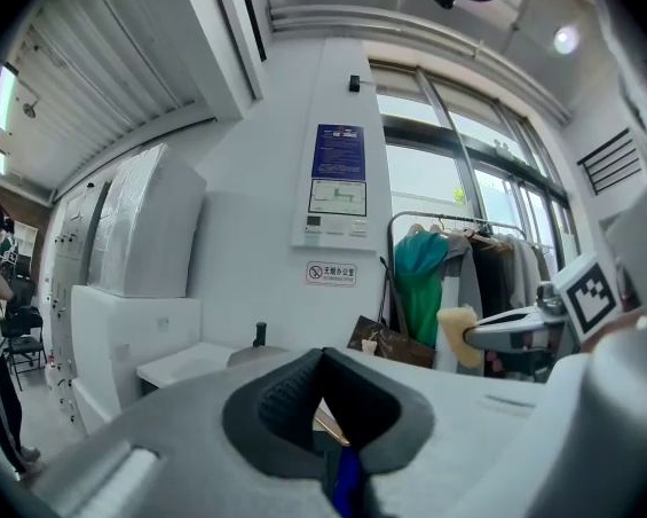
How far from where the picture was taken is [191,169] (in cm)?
74.6

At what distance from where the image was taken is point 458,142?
1.306 metres

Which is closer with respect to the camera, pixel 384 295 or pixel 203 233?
pixel 384 295

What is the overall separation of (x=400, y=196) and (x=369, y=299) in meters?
0.950

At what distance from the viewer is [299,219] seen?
2.852 ft

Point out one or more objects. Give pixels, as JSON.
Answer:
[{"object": "distant pan", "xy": [258, 355]}]

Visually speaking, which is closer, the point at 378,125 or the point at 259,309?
the point at 259,309

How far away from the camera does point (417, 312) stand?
721 millimetres

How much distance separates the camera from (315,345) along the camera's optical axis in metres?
0.780

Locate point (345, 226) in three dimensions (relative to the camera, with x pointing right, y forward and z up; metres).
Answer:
(0.109, 0.855, 0.164)

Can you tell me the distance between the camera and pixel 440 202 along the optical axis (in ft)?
4.276

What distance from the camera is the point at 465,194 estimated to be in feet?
4.351

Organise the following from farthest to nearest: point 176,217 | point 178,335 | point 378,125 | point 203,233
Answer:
point 378,125, point 203,233, point 176,217, point 178,335

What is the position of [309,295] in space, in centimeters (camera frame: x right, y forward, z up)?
(-6.8, 83.4, -17.8)

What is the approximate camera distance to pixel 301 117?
1.062m

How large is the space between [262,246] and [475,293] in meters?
0.976

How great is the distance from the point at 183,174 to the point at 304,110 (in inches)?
37.98

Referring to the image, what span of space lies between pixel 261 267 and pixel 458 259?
89.9 cm
